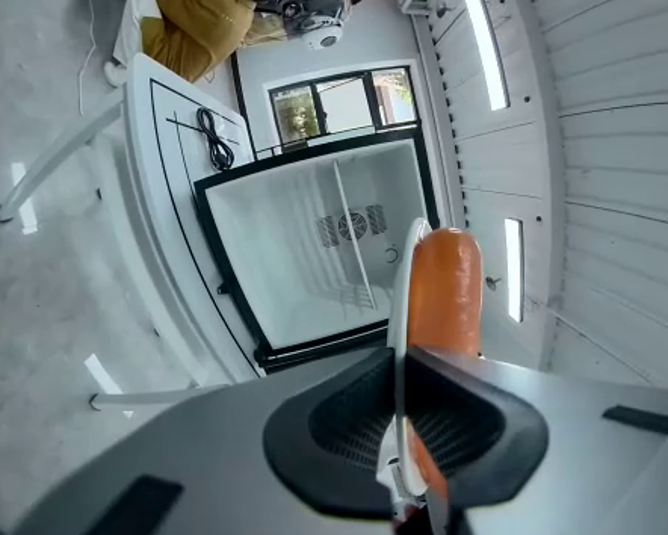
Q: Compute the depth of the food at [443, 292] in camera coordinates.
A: Close to 0.110 m.
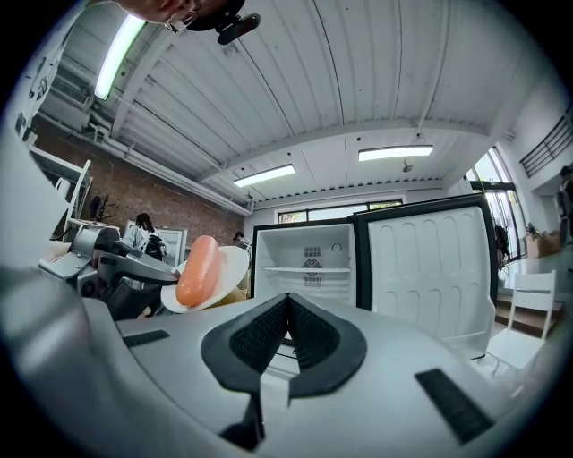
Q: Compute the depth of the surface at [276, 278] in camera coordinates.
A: Close to 0.645 m.
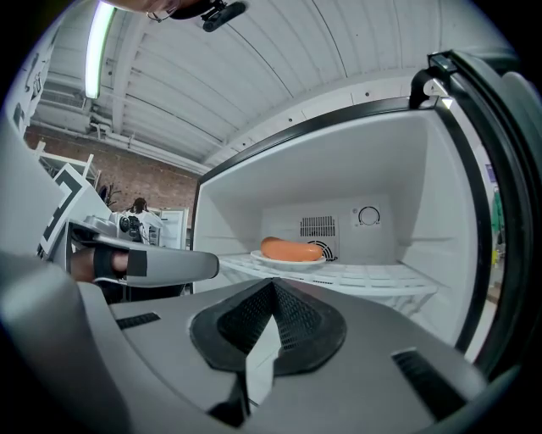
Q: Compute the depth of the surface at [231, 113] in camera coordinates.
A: Close to 1.525 m.
